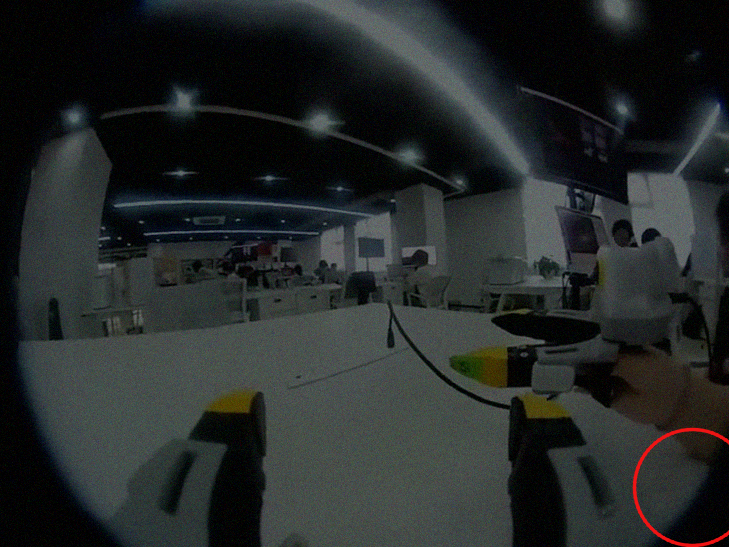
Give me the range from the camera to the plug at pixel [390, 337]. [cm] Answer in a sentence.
The range from the camera to the plug at pixel [390, 337] is 55.9 cm.

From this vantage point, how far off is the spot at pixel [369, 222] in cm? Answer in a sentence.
The distance from the camera to the spot at pixel [369, 222] is 690.9 cm.

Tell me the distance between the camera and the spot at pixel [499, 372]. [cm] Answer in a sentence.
Looking through the camera, the spot at pixel [499, 372] is about 15.8 cm away.

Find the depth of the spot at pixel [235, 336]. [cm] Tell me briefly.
The spot at pixel [235, 336] sits 66.3 cm from the camera.

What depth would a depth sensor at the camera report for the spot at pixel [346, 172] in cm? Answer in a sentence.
From the lens, the spot at pixel [346, 172] is about 448.1 cm away.

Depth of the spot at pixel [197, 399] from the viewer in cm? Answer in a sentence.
In camera coordinates, the spot at pixel [197, 399] has a depth of 26.6 cm.

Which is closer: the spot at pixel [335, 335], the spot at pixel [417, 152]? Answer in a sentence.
Of the spot at pixel [335, 335] and the spot at pixel [417, 152], the one in front from the camera's view is the spot at pixel [335, 335].

